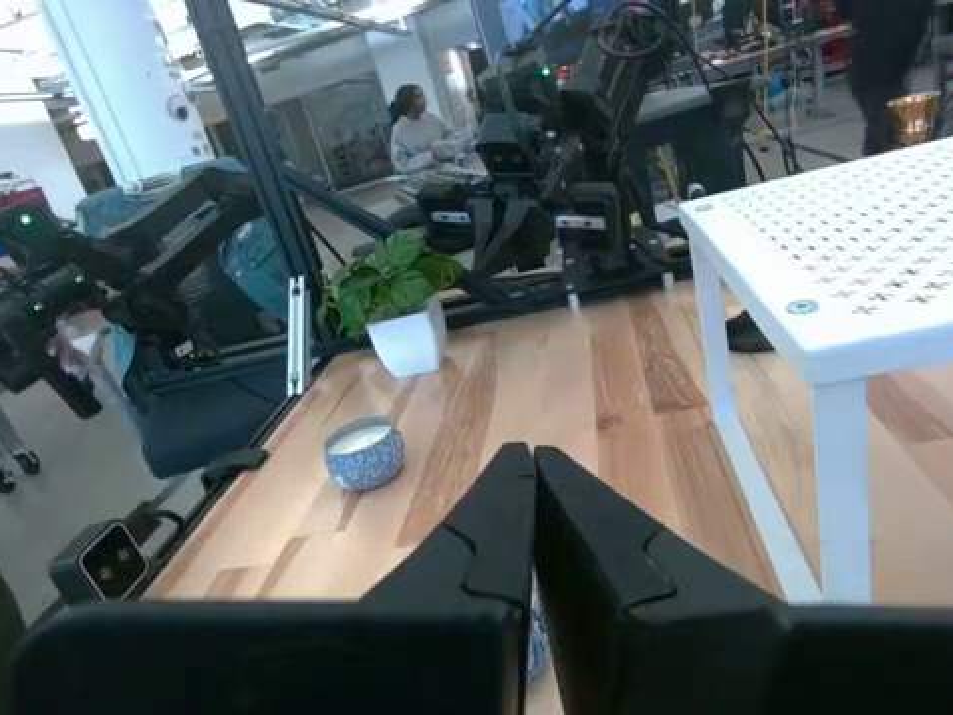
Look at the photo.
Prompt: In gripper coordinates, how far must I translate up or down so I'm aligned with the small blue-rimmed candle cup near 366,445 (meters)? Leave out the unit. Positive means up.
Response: -0.171

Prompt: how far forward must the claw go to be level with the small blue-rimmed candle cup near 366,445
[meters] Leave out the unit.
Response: 0.330

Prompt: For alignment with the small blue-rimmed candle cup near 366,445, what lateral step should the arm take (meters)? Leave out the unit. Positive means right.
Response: -0.088

